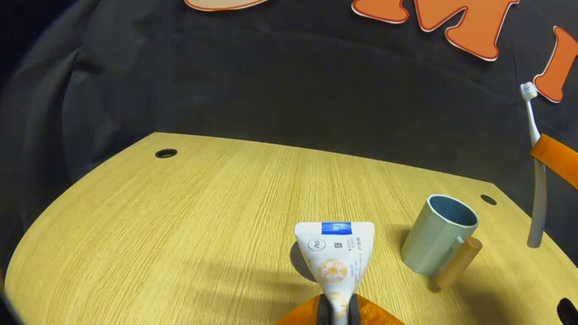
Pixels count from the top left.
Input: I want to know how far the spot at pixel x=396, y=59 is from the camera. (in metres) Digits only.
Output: 0.53
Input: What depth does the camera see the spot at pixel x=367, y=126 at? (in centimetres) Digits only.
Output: 64
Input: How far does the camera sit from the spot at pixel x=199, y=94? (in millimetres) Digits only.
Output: 642
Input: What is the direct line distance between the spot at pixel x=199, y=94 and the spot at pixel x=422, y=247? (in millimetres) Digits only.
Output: 682
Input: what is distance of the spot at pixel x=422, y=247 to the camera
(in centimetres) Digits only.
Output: 29
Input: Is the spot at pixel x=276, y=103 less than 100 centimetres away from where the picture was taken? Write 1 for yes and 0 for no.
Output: 1
